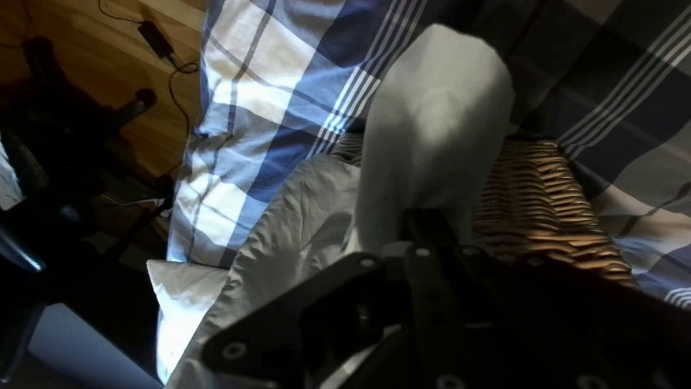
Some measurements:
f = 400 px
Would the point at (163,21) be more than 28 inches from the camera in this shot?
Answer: yes
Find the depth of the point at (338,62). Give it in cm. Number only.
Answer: 50.1
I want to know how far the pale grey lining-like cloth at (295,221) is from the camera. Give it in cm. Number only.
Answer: 36.0
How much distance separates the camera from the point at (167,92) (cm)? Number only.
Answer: 140.2
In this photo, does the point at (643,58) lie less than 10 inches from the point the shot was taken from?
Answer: no
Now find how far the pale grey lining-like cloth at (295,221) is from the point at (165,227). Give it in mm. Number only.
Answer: 1631
